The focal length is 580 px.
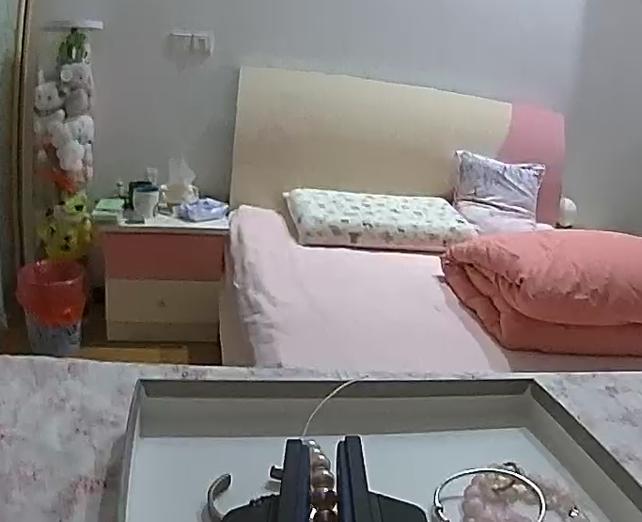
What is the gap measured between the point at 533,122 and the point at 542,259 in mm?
1299

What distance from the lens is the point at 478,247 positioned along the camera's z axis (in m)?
1.585

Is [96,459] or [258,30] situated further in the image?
[258,30]

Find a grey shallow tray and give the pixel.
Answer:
(618,480)

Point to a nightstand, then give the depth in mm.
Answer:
(161,284), 2046 mm

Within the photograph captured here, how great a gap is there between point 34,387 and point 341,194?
1904 millimetres

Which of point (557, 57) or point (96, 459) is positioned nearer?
point (96, 459)

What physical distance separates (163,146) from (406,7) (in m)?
1.156

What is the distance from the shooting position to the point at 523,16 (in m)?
2.365

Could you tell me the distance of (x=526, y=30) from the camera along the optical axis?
7.835 feet

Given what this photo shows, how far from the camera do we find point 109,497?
1.044ft

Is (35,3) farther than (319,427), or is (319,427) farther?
(35,3)

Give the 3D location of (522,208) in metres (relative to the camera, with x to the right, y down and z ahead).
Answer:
(0.862, -0.236, 2.391)

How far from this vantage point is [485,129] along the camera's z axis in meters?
2.410

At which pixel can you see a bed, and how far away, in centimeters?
(372, 303), 154.0 centimeters

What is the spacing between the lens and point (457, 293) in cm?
165.8

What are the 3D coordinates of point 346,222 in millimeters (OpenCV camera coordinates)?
(86, -132, 1982)

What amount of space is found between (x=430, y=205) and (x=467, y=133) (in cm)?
40.7

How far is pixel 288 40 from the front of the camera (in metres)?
2.217

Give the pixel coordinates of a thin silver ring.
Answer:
(518,510)

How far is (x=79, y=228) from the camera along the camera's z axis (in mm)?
2023
